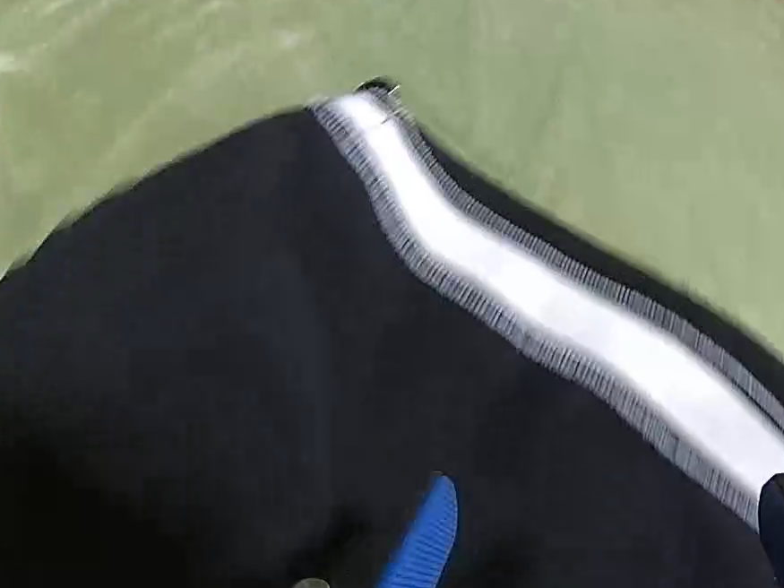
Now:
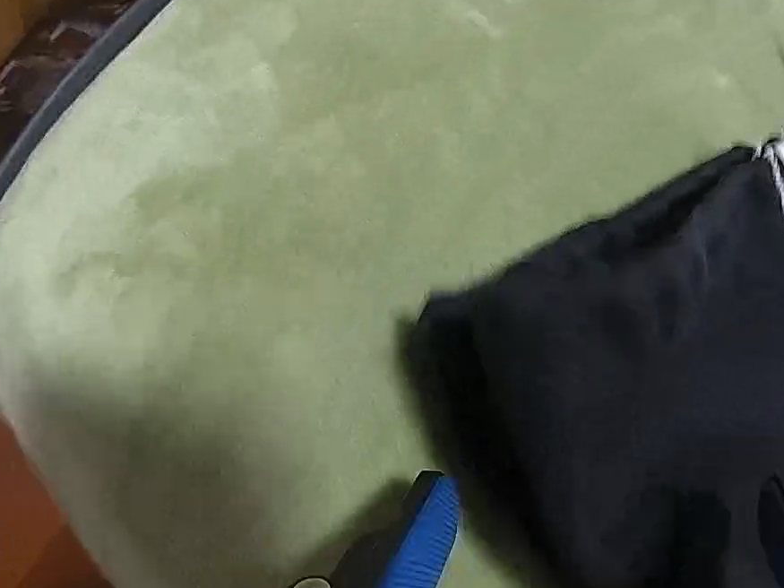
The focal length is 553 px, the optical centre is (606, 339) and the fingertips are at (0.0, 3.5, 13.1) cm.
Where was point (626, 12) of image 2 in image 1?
[174, 2]
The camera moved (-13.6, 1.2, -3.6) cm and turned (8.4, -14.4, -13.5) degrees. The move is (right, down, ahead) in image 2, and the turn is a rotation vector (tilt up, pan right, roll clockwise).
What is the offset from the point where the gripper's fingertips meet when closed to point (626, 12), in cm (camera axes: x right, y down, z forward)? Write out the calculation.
In image 1: (174, 2)
Lens distortion: too large to triangulate
Depth by eye ~ 27.5 cm
Right of the camera ~ 1.2 cm
Down from the camera ~ -18.6 cm
Offset = (right, down, depth) - fingertips = (1.2, -18.6, 27.5) - (0.0, 3.5, 13.1) = (1.2, -22.1, 14.4) cm
If I closed now, would that point be between the fingertips? no
